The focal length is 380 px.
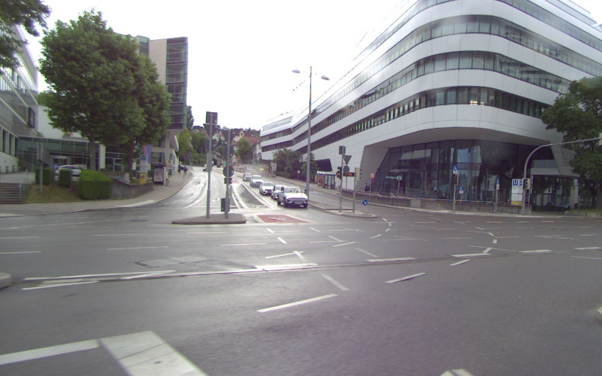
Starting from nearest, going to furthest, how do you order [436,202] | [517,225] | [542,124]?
[517,225] < [436,202] < [542,124]

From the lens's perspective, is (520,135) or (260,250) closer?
(260,250)

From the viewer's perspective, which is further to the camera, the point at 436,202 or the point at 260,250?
the point at 436,202

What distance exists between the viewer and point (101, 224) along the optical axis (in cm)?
1651

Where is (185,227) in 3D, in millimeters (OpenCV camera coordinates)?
(-4780, 1572, 15940)

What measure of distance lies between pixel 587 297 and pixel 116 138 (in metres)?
40.7

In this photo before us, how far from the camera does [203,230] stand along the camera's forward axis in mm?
15114

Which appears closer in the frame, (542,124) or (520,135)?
(542,124)

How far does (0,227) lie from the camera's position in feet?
49.9

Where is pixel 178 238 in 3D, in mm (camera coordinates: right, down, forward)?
(-4155, 1646, 12987)

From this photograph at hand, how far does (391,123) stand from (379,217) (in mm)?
31528

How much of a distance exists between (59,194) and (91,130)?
30.4 feet

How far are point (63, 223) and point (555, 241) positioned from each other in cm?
2034

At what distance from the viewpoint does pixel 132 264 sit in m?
8.62

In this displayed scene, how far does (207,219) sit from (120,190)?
18978 millimetres

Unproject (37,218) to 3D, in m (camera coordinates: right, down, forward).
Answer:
(-12.95, 1.44, 19.11)

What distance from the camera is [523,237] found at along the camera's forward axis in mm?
15537

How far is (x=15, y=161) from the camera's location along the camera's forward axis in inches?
2569

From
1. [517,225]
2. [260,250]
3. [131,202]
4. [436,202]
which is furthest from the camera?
[436,202]

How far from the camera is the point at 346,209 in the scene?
93.2 feet

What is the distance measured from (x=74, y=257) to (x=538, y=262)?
38.0 feet

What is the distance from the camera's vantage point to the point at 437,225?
19812mm

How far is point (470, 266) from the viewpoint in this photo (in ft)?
29.9
